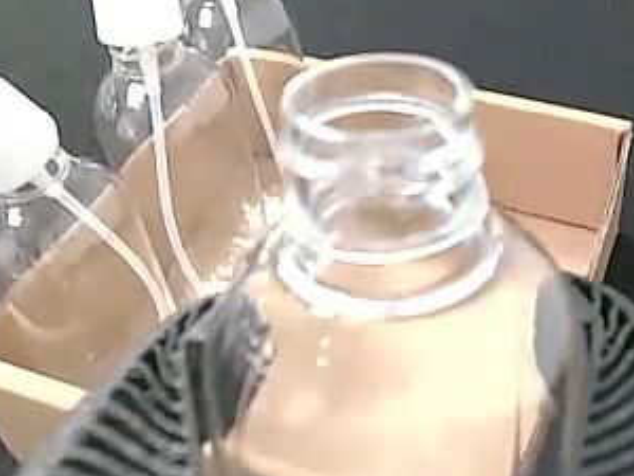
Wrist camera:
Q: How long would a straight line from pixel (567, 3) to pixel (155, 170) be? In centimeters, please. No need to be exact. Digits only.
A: 22
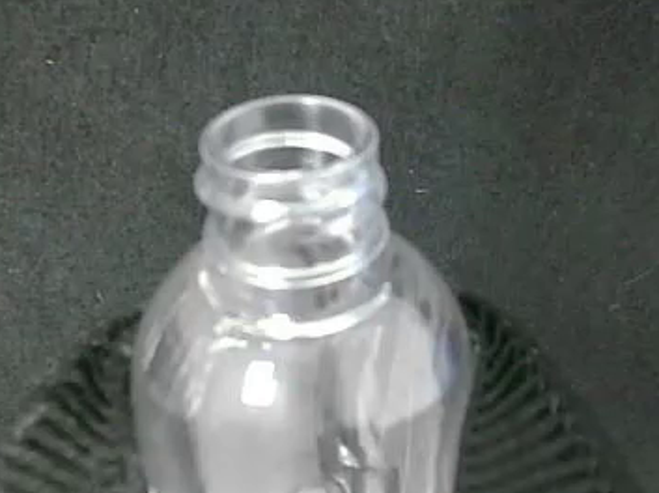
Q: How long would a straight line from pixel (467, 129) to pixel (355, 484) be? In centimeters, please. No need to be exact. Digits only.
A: 12
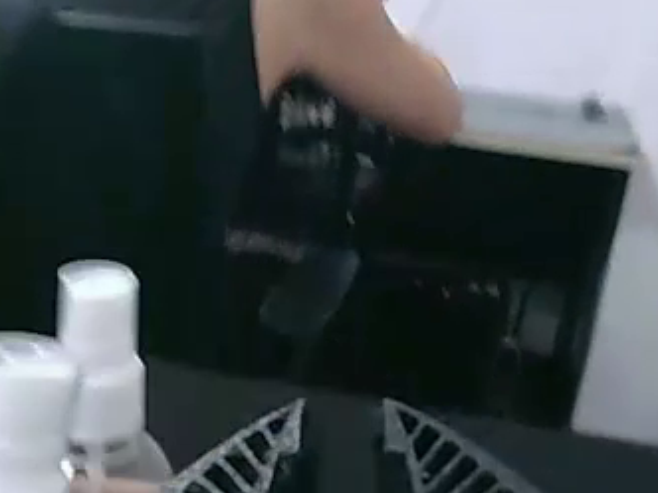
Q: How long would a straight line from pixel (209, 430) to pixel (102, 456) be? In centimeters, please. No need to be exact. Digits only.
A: 19
